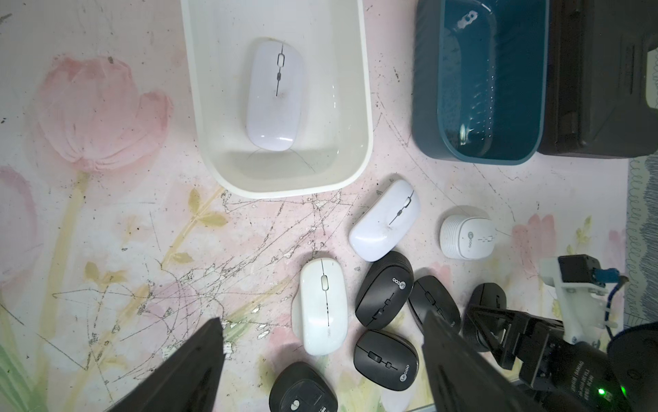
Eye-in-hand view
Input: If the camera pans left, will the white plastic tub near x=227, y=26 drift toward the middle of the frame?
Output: Yes.
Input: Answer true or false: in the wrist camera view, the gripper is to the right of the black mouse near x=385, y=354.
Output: False.
